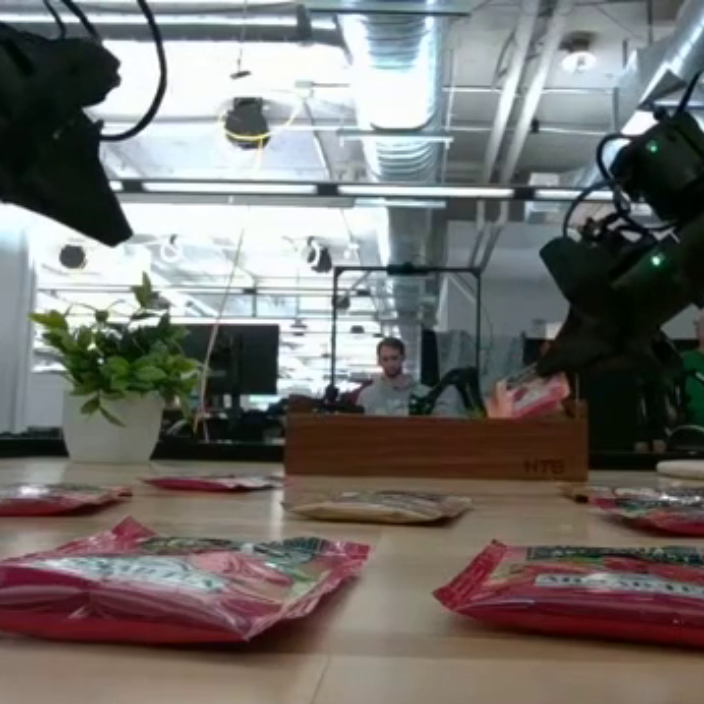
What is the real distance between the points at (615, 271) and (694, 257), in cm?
6.4
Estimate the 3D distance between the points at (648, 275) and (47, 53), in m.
0.451
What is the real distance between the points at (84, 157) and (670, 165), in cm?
42.7
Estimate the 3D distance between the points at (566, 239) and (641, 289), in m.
0.075
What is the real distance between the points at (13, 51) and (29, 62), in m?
0.013
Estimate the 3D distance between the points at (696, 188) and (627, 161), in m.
0.060
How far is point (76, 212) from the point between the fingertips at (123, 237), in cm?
3.4
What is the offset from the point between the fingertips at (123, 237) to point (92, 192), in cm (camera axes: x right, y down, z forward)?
-0.7, -2.4, -3.1
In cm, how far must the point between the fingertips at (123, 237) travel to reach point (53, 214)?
4.6
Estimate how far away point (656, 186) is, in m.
0.525
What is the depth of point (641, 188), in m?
0.539
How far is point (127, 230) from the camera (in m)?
0.471
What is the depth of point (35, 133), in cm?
38.4
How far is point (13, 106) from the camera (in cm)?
38.1
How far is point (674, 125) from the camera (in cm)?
53.0
